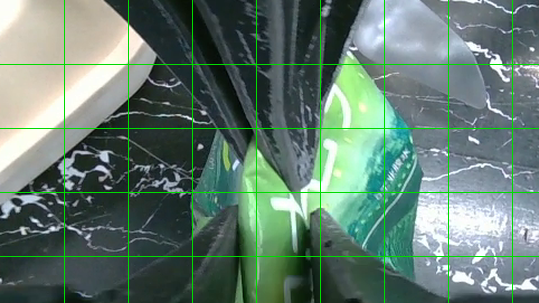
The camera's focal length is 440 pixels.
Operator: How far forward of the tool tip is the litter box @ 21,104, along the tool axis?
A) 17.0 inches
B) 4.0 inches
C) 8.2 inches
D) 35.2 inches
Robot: B)
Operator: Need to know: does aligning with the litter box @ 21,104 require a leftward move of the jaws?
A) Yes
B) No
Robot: A)
